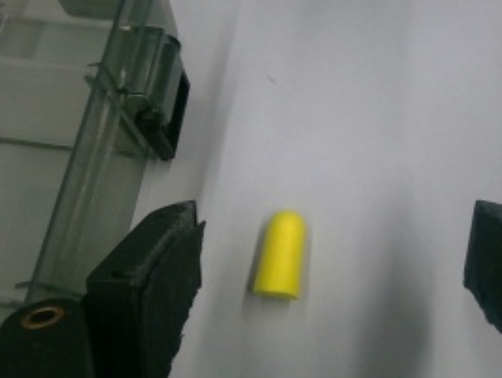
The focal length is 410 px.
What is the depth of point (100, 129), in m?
0.09
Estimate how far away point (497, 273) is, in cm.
8.3
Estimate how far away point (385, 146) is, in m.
0.14
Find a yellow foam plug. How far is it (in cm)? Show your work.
Location: (276, 282)
Edges: (275, 297), (286, 211)
Apparent size = sqrt((286 - 275)^2 + (297 - 211)^2) = 87 px
True size ≈ 2.4 cm
Depth = focal length * true size / apparent size = 410 * 2.4 / 87 = 11.3 cm
